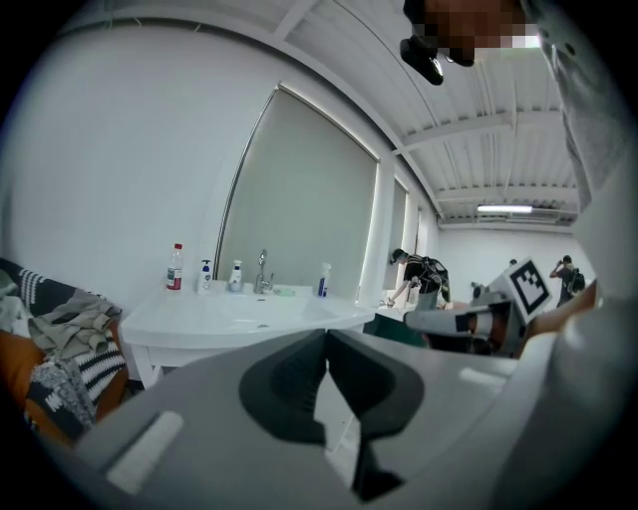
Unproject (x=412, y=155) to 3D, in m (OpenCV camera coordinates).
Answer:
(1.369, -1.490, 1.819)

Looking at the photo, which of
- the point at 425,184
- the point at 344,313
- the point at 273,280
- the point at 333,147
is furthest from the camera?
the point at 425,184

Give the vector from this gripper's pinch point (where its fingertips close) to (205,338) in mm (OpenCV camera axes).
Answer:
(-299, 158, 185)

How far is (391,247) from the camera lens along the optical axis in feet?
7.203

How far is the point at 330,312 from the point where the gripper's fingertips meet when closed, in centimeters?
66.6

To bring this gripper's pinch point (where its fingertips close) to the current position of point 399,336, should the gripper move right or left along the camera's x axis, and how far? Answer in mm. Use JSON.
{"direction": "right", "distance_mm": 646}

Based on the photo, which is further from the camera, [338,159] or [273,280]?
[338,159]

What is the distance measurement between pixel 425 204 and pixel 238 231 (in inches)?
133.85

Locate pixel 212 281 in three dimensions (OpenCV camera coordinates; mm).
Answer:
(-598, 149, 719)

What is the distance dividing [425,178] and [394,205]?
0.870m

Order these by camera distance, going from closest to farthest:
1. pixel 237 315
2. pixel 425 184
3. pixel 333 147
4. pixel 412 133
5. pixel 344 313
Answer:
pixel 237 315 < pixel 344 313 < pixel 333 147 < pixel 412 133 < pixel 425 184

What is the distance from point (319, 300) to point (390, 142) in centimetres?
223.4

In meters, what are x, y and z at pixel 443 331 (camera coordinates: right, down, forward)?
(0.142, 0.090, 0.136)

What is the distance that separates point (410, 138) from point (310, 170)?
61.59 inches

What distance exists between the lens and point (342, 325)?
0.611m

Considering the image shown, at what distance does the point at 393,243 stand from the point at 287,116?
2140mm

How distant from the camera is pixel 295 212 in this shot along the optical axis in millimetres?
1183

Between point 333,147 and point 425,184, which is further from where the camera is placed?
point 425,184

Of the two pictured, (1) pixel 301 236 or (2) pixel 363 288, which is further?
(2) pixel 363 288

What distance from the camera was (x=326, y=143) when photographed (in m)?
1.294

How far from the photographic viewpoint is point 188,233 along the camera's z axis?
2.032 ft

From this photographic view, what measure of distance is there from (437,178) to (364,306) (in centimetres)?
274.3

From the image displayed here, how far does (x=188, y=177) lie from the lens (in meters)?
0.580

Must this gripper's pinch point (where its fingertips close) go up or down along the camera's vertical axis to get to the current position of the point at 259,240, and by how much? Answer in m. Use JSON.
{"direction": "up", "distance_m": 0.155}

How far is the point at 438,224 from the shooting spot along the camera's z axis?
343.1cm

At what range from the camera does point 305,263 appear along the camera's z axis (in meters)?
1.287

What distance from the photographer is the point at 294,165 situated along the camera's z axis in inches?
44.54
